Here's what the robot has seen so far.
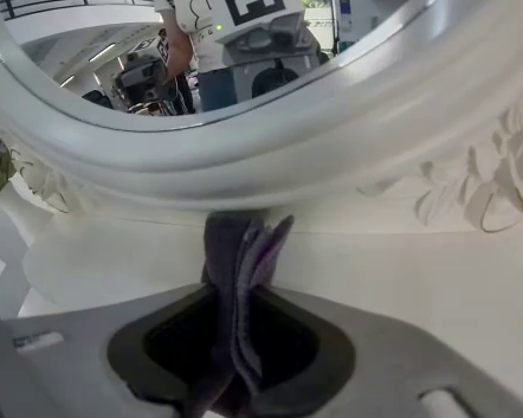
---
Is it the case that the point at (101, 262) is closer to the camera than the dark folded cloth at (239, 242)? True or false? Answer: False
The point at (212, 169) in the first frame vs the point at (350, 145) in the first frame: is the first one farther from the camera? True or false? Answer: True
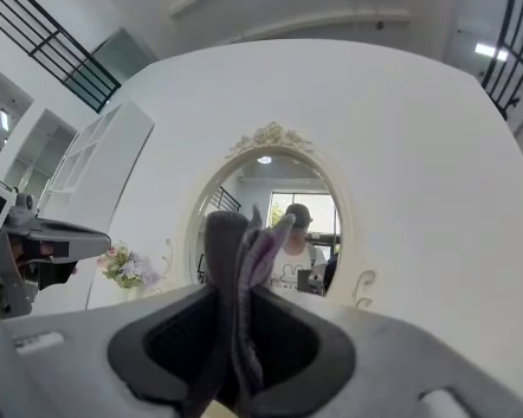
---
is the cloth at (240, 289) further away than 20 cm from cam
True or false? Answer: False
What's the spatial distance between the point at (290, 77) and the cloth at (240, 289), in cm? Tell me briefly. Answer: About 93.2 cm apart.
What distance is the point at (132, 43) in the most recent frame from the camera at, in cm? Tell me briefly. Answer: Approximately 236.7 cm.
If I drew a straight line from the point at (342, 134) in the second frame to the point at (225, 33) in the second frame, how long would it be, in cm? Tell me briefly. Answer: roughly 465.2 cm
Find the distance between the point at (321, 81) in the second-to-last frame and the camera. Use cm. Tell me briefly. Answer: Roughly 7.2 cm.
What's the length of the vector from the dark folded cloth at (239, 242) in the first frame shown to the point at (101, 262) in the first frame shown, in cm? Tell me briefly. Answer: Roughly 18.6 cm in a straight line.
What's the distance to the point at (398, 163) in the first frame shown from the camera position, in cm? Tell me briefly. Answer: About 7.5 cm from the camera.
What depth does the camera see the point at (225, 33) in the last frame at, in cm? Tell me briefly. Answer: 299.5 cm or so.
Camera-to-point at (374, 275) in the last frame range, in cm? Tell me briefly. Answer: About 37.2 cm from the camera.
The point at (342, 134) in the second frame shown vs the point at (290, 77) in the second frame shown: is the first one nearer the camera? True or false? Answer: True
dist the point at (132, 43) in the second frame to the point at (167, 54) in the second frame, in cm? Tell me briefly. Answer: Around 89.6 cm, point to point.
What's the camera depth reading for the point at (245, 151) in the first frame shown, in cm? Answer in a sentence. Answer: The depth is 8.5 cm.
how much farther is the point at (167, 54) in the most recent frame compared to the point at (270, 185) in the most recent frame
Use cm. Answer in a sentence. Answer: It's 229.9 cm farther away.
